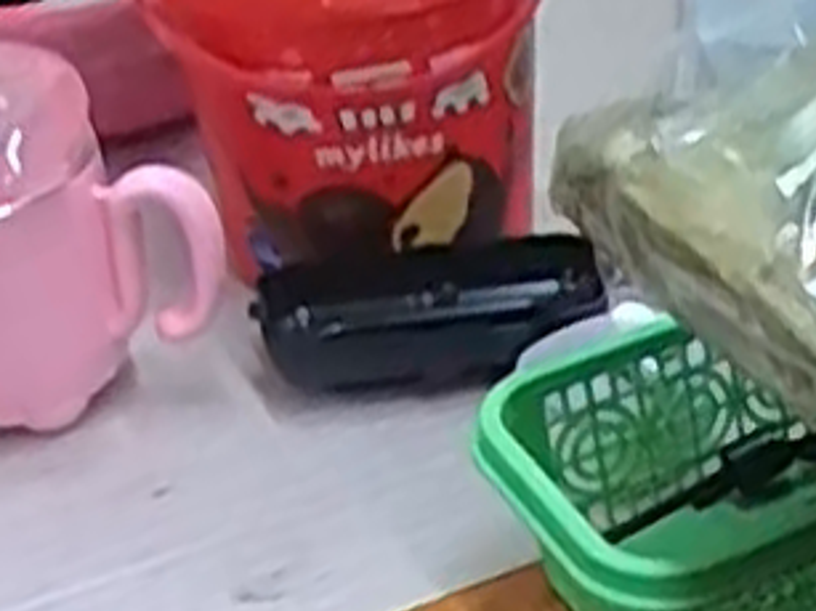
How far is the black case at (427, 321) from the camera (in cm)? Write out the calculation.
Opposite edges: (260, 334), (603, 292)
Real size ≈ 11.2 cm
Size in the image = √((603 - 260)² + (334 - 292)²) = 346 px
Focal length ≈ 1720 px
Depth = focal length × real size / size in the image = 1720 × 11.2 / 346 = 55.7 cm
